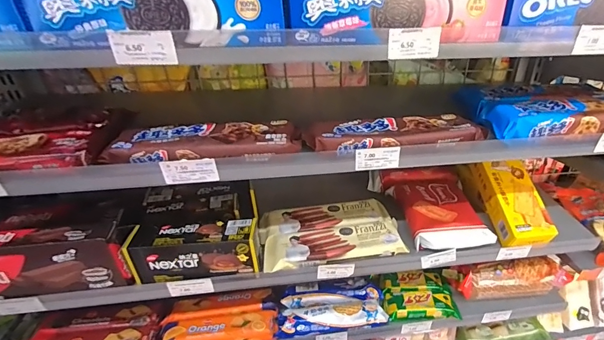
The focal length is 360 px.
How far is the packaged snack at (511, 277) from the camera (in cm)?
65.0
